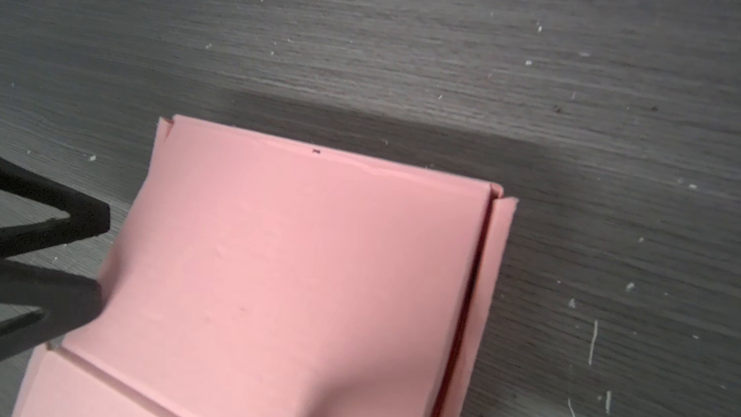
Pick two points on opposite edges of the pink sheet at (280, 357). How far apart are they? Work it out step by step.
Actual size: about 13.6 cm
Edges: (103, 312), (461, 403)
Size in the image = sqrt((461 - 103)^2 + (403 - 312)^2) = 369 px
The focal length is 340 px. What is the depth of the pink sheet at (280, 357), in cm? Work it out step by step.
Depth = focal length * actual size / size in the image = 340 * 13.6 / 369 = 12.5 cm
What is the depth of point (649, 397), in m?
0.13
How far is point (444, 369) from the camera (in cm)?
10.0
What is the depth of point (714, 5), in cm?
12.8
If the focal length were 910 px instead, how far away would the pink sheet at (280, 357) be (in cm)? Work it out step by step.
Depth = focal length * actual size / size in the image = 910 * 13.6 / 369 = 33.5 cm
